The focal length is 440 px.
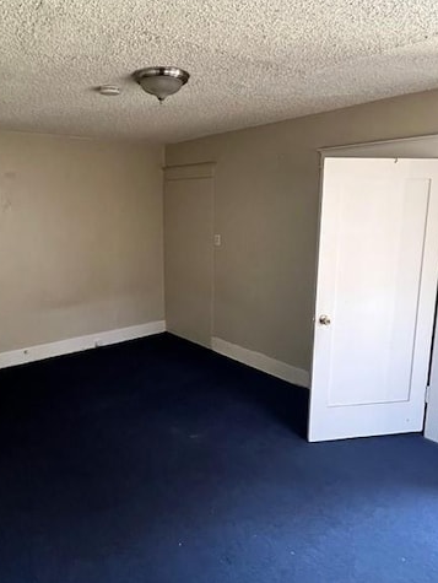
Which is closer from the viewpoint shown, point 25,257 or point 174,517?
point 174,517

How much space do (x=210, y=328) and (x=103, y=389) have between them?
4.89 ft

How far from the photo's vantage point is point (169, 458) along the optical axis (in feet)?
9.57

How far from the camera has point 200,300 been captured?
5007 mm

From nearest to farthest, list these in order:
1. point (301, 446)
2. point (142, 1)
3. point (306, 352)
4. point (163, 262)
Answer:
point (142, 1), point (301, 446), point (306, 352), point (163, 262)

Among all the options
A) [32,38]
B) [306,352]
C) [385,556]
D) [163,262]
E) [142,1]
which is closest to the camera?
[142,1]

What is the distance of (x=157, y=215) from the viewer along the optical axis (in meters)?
5.27

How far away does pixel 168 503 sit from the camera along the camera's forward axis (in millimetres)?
2491

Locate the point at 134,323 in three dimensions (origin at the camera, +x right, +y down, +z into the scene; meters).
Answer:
(-1.05, 0.38, 5.28)

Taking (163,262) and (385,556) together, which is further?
(163,262)

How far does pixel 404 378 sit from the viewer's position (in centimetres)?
323

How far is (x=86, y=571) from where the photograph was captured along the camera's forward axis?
2.01 metres

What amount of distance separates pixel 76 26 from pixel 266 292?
2979mm

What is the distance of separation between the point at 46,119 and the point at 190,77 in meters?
1.66

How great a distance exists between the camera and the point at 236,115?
3568 millimetres

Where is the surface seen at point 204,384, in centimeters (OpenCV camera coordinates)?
(-15, 84, 405)

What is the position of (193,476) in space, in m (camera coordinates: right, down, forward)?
(-0.17, 1.13, 2.74)

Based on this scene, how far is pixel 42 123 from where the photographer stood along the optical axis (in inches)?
143

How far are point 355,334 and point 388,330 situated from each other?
236mm

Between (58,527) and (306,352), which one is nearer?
(58,527)

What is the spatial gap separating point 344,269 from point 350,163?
2.21 feet

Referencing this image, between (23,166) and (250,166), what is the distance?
2.19 m

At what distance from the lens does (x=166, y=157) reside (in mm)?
5126
